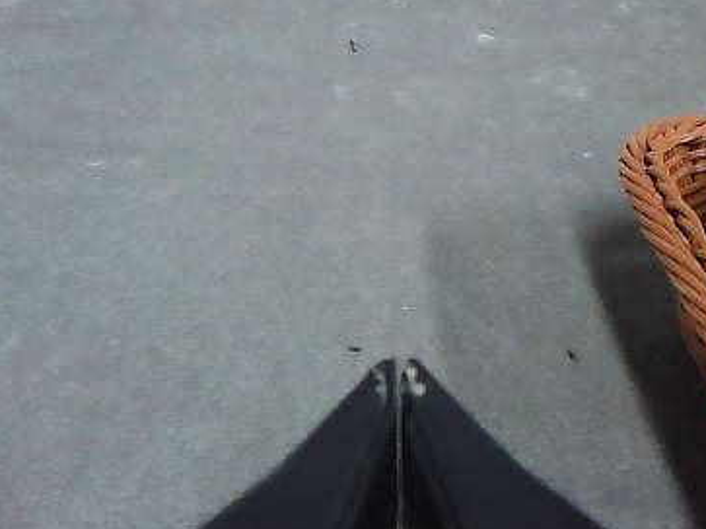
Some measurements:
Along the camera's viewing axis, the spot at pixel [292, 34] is 0.512 metres out.
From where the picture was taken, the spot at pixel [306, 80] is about 0.463 metres away.
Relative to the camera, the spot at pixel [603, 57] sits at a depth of 0.490 metres.
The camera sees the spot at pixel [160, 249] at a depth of 0.346 metres.
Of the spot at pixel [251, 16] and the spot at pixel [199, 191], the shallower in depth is the spot at pixel [199, 191].
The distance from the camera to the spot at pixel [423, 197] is 0.376 metres.
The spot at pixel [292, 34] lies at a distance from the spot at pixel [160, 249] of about 0.214 metres.
